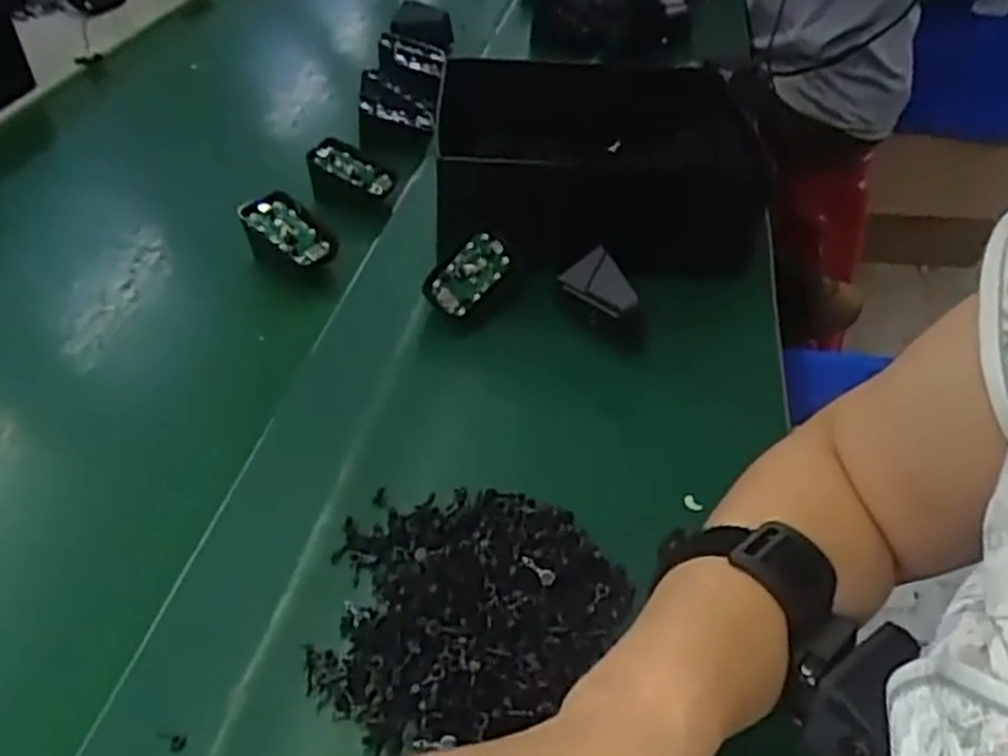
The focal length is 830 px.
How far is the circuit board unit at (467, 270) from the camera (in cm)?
56.5
